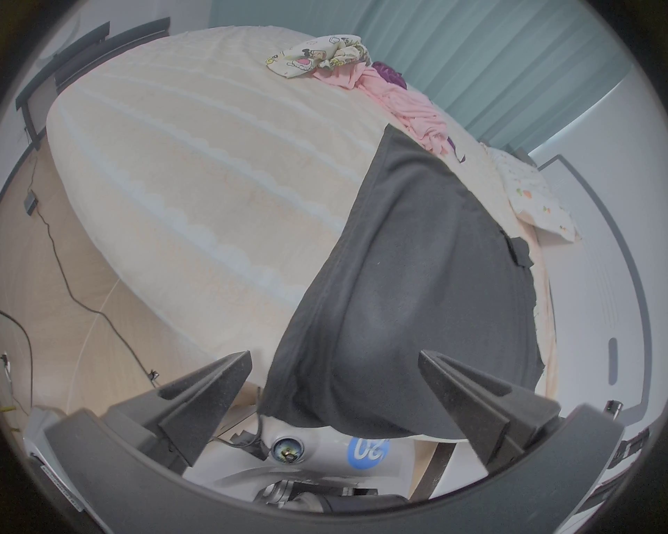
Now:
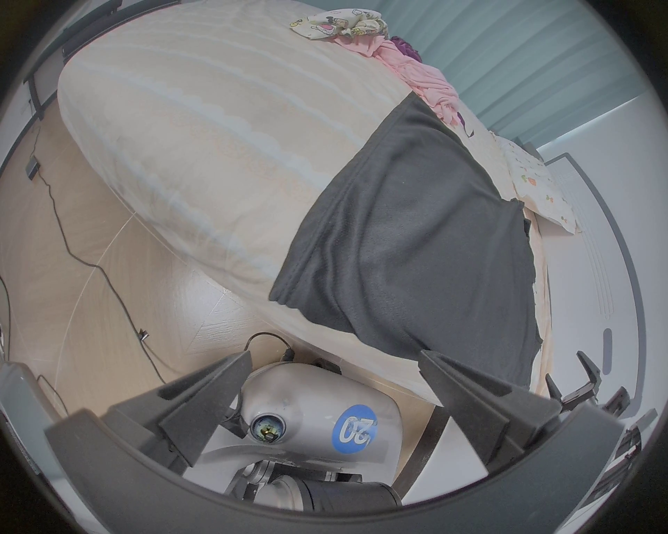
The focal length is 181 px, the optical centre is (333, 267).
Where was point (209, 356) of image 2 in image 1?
hidden
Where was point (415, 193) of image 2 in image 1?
[399, 275]
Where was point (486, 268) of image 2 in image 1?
[479, 325]
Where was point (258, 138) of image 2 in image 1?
[226, 251]
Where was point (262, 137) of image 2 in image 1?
[230, 248]
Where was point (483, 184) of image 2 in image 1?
[477, 221]
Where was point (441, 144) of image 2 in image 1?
[431, 189]
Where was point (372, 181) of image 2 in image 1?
[350, 281]
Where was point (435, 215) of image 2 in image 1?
[421, 294]
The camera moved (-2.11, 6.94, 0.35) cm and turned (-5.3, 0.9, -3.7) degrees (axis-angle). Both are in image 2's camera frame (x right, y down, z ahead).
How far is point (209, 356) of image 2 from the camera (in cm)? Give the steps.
In image 1: hidden, so can't triangulate
Depth by eye ≈ 38.7 cm
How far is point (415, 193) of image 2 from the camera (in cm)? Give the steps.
In image 1: (399, 275)
Lens distortion: too large to triangulate
Depth by eye ≈ 16.0 cm
